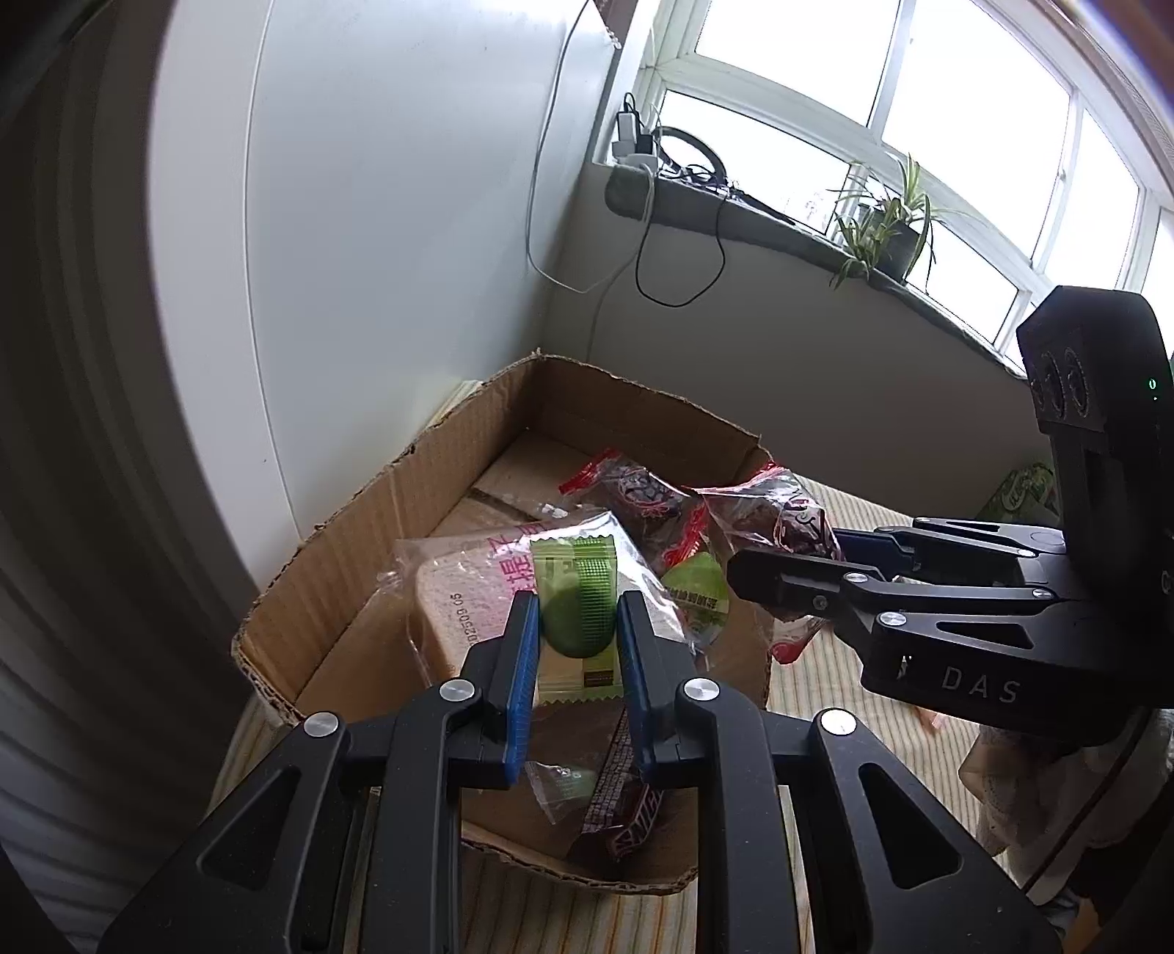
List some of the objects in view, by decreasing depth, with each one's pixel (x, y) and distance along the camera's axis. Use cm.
black cable: [698, 175]; 100.8 cm
white power adapter: [626, 122]; 57.8 cm
potted green plant: [889, 230]; 49.6 cm
packaged bread: [464, 587]; 16.2 cm
cardboard box: [318, 638]; 15.7 cm

